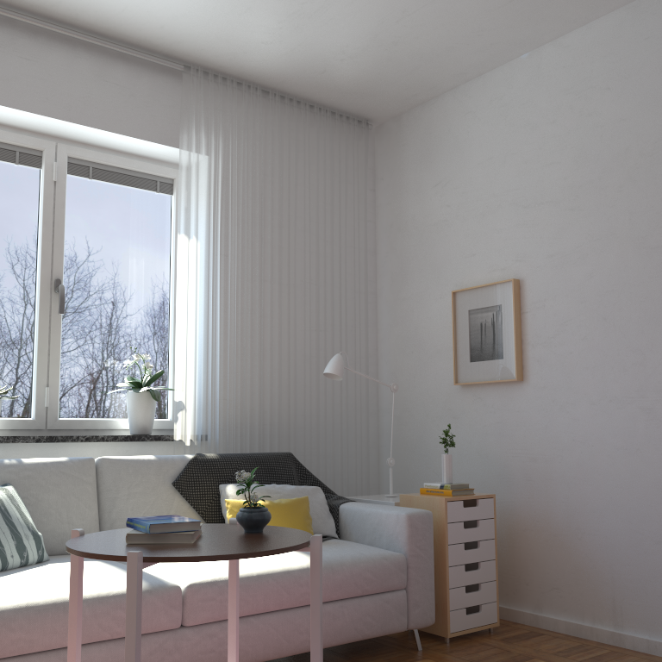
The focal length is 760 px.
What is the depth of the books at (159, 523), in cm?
193.6
